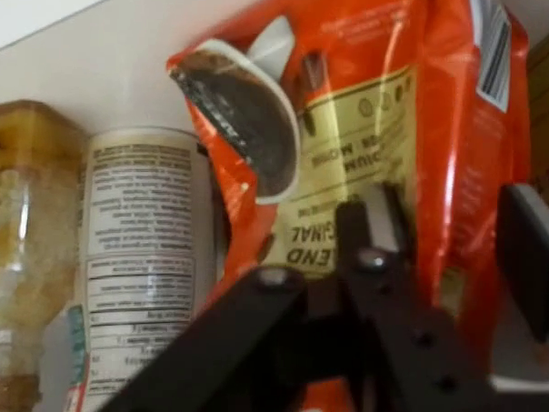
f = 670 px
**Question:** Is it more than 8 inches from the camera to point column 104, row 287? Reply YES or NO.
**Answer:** YES

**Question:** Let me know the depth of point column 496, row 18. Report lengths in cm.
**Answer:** 16.7 centimeters

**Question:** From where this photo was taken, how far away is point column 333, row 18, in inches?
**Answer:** 6.9 inches

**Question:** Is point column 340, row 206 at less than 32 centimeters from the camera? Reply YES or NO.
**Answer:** YES

